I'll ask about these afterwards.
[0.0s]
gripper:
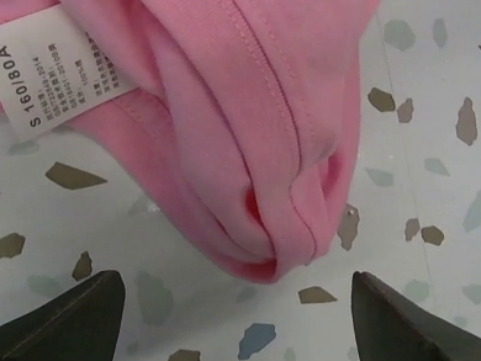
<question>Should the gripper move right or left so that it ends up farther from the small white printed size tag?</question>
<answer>right</answer>
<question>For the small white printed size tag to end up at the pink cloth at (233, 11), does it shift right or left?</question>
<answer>right</answer>
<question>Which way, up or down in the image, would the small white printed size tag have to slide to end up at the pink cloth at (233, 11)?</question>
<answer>up</answer>
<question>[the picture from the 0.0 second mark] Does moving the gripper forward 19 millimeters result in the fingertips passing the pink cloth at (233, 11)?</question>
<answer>no</answer>
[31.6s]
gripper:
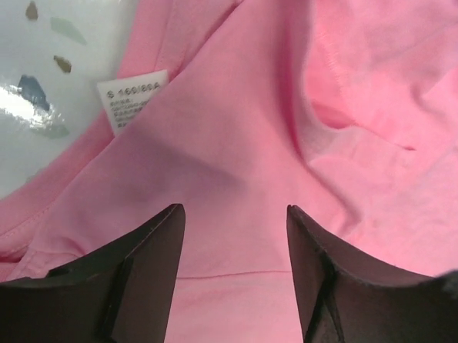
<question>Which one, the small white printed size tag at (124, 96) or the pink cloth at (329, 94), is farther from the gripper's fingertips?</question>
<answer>the pink cloth</answer>
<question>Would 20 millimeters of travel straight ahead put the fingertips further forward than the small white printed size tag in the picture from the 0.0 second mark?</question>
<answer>no</answer>
